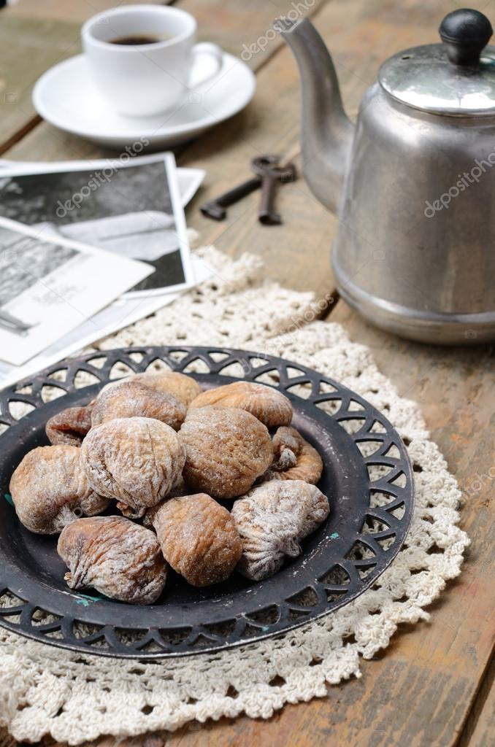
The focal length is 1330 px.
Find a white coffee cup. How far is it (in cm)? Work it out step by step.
Location: (147, 62)
Opposite edges: (83, 44), (219, 72)
Apparent span = sqrt((219 - 83)^2 + (72 - 44)^2) = 139 px
True span ≈ 8.3 cm
Distance = focal length * true span / apparent span = 1330 * 8.3 / 139 = 79.4 cm
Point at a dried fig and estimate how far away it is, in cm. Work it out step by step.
Location: (114, 559)
Opposite edges: (60, 535), (164, 581)
Apparent span = sqrt((164 - 60)^2 + (581 - 535)^2) = 114 px
True span ≈ 4.4 cm
Distance = focal length * true span / apparent span = 1330 * 4.4 / 114 = 51.3 cm
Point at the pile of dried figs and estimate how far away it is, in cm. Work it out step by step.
Location: (172, 486)
Opposite edges: (12, 497), (320, 474)
Apparent span = sqrt((320 - 12)^2 + (497 - 474)^2) = 309 px
True span ≈ 12.2 cm
Distance = focal length * true span / apparent span = 1330 * 12.2 / 309 = 52.5 cm
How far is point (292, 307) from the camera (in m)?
0.671
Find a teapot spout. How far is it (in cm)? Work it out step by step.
Location: (319, 112)
Opposite edges: (303, 20), (336, 211)
Apparent span = sqrt((336 - 303)^2 + (211 - 20)^2) = 194 px
True span ≈ 9.7 cm
Distance = focal length * true span / apparent span = 1330 * 9.7 / 194 = 66.5 cm
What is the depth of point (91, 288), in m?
0.695
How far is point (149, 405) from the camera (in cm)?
54.2
